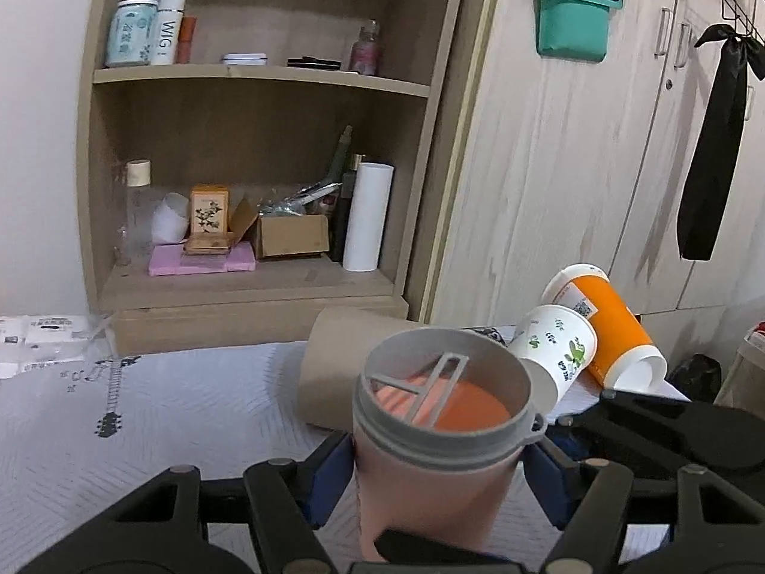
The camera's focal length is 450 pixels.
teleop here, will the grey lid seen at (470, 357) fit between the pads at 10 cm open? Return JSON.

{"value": true}

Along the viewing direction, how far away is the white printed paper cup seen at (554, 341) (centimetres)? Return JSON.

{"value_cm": 32.9}

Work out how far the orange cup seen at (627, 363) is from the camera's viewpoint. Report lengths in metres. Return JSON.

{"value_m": 0.355}

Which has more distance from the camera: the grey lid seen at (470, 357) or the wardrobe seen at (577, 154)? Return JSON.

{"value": "wardrobe"}

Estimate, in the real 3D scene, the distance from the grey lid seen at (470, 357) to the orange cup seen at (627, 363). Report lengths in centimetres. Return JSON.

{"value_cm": 25.3}

